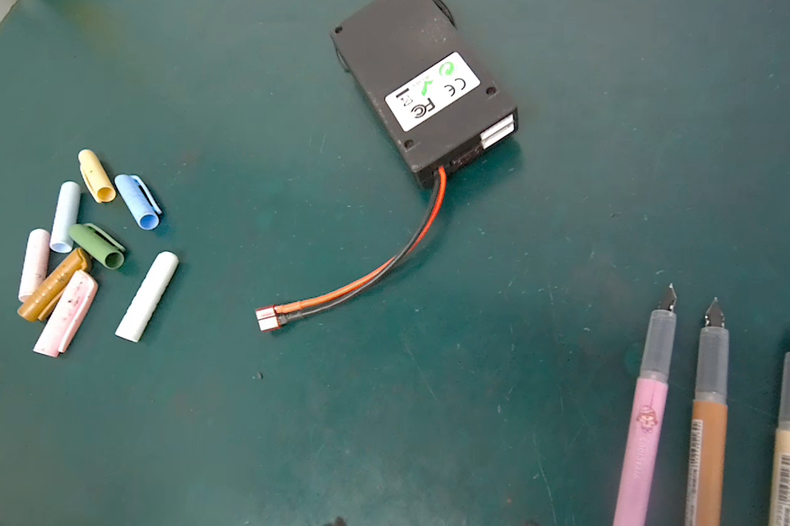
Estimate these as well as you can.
Tell me how wide the black battery pack at [434, 93] is. (Unit: cm)
6.7 centimeters
